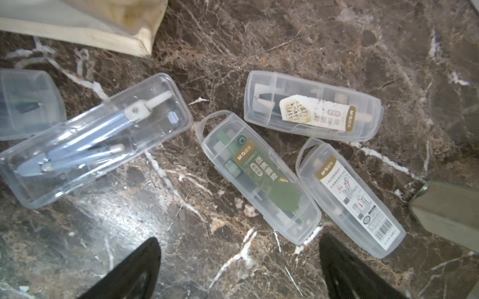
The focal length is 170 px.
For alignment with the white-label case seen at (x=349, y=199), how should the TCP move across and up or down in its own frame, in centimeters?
10.3 right and 2.3 down

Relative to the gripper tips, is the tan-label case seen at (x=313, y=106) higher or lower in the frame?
higher

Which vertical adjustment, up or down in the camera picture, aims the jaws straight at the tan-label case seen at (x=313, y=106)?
up

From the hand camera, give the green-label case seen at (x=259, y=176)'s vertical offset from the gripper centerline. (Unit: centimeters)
0.4 up

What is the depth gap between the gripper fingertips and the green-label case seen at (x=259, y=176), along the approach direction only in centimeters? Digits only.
5.7

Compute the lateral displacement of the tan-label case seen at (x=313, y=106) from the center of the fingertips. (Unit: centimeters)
6.4 right

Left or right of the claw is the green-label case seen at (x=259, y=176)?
right

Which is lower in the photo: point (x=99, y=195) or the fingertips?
the fingertips

